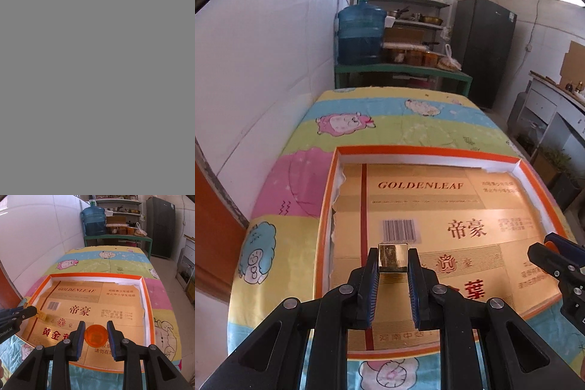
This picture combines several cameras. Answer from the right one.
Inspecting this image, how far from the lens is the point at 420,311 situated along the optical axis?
6.6 cm

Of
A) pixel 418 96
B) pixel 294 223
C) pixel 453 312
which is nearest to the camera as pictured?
pixel 453 312

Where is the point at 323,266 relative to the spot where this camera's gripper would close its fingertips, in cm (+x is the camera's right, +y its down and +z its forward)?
(-6.0, 1.8, 1.3)

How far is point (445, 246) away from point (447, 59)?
116.7 cm

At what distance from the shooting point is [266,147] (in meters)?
0.238

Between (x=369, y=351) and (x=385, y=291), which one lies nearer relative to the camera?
(x=369, y=351)

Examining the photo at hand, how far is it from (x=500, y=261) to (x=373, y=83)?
1828 mm

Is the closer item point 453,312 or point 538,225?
point 453,312

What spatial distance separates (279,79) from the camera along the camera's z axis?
0.813ft

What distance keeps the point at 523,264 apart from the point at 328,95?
60.6 cm

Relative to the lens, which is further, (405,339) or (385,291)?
(385,291)

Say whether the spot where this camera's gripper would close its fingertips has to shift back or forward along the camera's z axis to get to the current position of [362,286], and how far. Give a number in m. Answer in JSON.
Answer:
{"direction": "back", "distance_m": 0.048}

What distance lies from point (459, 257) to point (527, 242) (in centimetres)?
10.8

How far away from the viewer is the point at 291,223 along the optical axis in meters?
0.187

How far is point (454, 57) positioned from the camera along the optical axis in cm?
161.6

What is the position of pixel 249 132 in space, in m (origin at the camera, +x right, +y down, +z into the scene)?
(-0.191, -0.089, 0.187)

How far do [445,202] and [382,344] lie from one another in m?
0.170

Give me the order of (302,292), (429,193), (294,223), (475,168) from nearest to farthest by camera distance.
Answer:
(302,292)
(294,223)
(429,193)
(475,168)

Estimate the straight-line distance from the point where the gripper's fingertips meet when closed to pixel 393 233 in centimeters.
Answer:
5.6

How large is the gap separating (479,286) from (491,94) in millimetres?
2461

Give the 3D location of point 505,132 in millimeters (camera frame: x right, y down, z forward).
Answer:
(1212, -677, 1612)

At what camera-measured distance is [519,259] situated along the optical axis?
0.559ft

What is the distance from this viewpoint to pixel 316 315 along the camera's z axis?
0.063 m

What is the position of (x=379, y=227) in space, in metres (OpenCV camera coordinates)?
(-0.011, 0.033, 0.188)

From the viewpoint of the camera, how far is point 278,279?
0.143 m

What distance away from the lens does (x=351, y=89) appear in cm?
51.9

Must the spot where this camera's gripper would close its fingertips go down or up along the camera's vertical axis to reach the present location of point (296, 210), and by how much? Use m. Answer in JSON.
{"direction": "up", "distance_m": 0.026}
